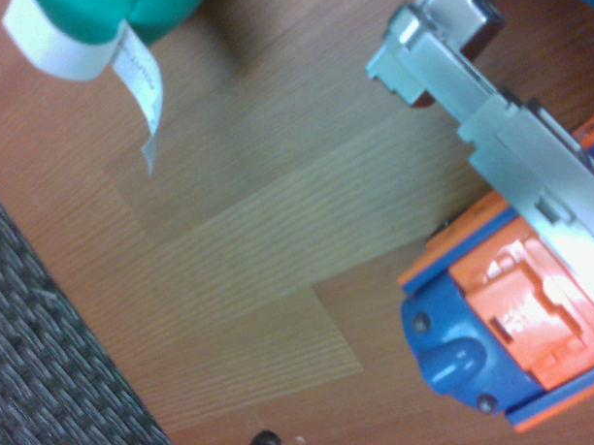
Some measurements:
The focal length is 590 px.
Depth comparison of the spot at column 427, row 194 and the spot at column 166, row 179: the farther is the spot at column 166, row 179.
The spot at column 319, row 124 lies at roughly 210 mm from the camera.
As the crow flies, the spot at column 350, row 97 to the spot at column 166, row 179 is 89 mm.
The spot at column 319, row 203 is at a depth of 221 mm.
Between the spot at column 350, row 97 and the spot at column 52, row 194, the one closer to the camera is the spot at column 350, row 97.
